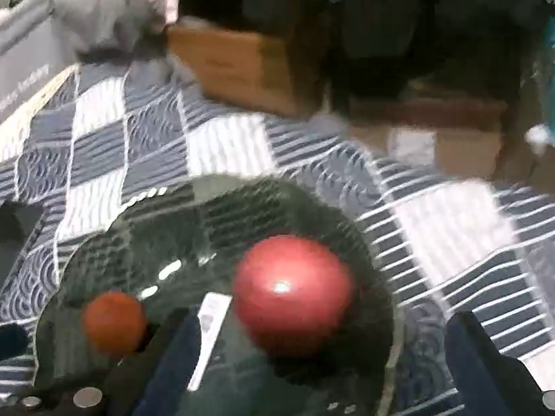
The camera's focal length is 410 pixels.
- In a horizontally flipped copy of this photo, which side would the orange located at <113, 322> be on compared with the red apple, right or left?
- right
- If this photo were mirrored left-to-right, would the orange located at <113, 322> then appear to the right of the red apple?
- yes
